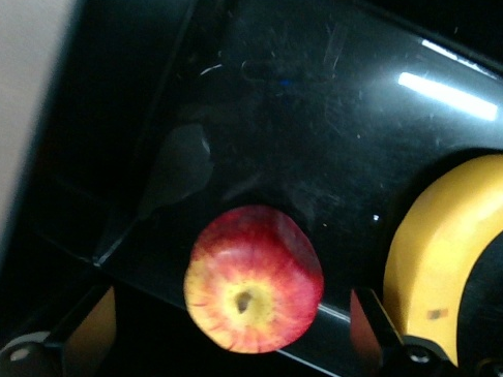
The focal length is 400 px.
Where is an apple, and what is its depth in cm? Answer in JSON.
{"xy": [253, 283], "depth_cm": 18.4}
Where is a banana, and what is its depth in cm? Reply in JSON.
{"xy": [455, 218], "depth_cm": 20.1}
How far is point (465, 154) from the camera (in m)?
0.229
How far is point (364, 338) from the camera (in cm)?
12.9
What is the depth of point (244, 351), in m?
0.193
